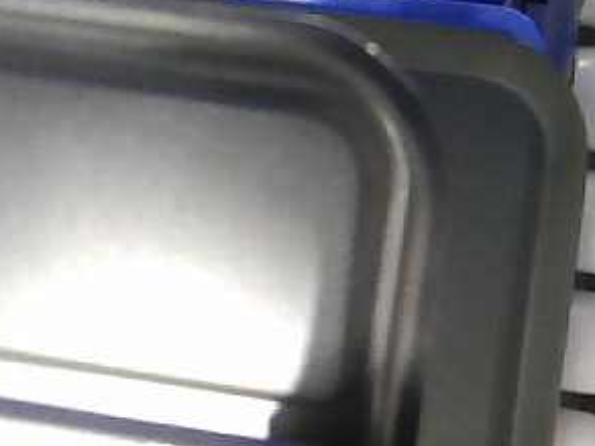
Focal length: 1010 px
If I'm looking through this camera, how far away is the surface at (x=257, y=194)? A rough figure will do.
approximately 12 centimeters

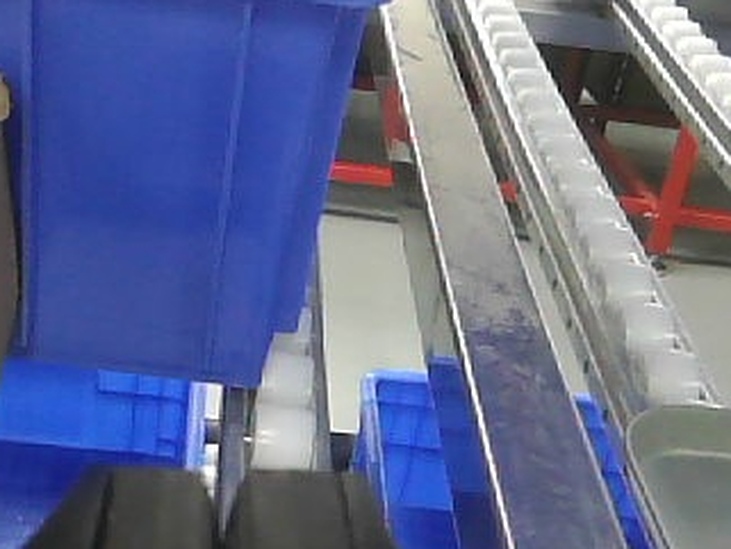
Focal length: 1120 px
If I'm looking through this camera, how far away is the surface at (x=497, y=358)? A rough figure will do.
approximately 45 centimeters

